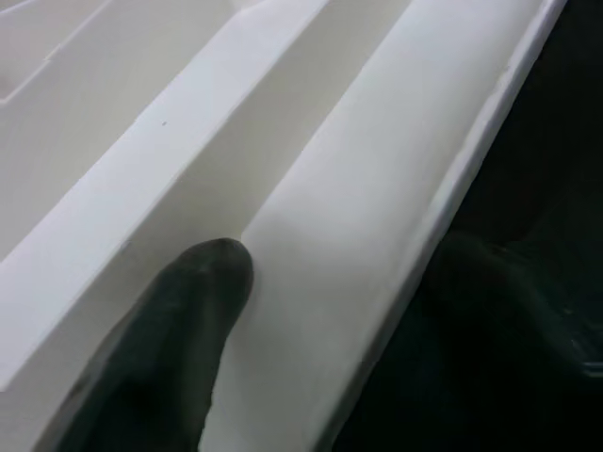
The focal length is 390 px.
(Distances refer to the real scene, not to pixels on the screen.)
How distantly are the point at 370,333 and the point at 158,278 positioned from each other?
4.6 centimetres

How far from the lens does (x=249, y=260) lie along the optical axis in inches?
4.19

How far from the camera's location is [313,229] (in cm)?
11.2

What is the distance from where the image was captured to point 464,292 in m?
0.08

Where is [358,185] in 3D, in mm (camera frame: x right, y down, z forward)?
(17, -12, 116)

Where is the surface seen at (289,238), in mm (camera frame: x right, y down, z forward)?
(-4, 4, 113)

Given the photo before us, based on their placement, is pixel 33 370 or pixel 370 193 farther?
pixel 370 193

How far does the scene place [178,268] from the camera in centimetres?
7.4

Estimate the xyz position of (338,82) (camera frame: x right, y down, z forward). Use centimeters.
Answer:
(1.3, -5.2, 13.7)

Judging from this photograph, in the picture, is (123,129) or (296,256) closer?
(296,256)

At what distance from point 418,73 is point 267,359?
100mm

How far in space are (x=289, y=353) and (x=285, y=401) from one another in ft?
0.04

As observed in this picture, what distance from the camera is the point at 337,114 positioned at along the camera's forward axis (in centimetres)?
13.6

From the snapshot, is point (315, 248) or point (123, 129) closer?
point (315, 248)

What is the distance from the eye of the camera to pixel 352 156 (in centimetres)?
12.2

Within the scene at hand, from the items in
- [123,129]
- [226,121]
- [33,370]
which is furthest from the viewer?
[123,129]

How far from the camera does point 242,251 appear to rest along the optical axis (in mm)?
104

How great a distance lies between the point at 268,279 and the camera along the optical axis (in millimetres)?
107

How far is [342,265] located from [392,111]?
57mm

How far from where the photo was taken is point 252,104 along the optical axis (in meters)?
0.11

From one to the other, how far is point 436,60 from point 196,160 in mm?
84

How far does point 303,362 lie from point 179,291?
36 mm

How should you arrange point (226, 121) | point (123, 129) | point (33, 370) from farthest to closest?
point (123, 129) > point (226, 121) > point (33, 370)
